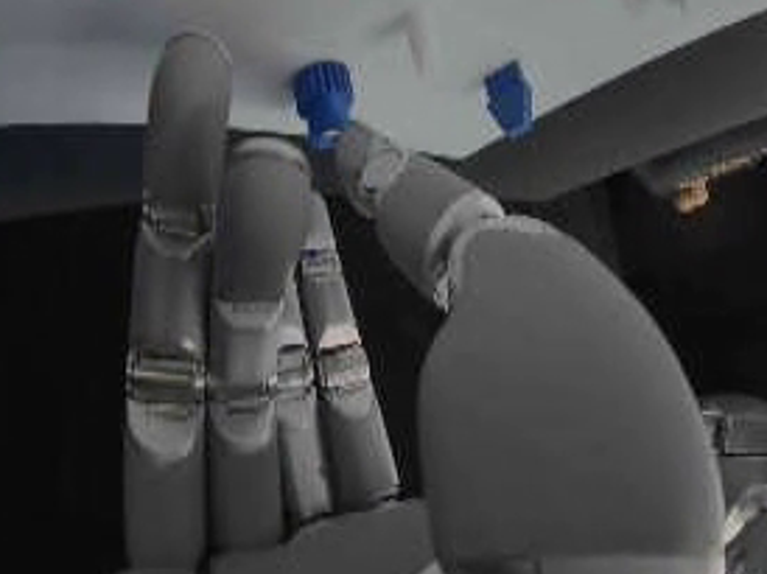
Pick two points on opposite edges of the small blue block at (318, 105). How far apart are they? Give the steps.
Physical span ~ 1.9 cm
Edge pixels: (298, 111), (352, 97)
Span in pixels = sqrt((352 - 298)**2 + (111 - 97)**2) = 56 px
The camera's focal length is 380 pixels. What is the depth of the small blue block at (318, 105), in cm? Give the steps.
Distance from the camera = focal length * physical span / span in pixels = 380 * 1.9 / 56 = 12.9 cm
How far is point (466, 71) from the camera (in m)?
0.153
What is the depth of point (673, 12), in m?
0.127
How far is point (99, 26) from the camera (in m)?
0.068
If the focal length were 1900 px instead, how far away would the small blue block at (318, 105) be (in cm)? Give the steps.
Distance from the camera = focal length * physical span / span in pixels = 1900 * 1.9 / 56 = 64.5 cm
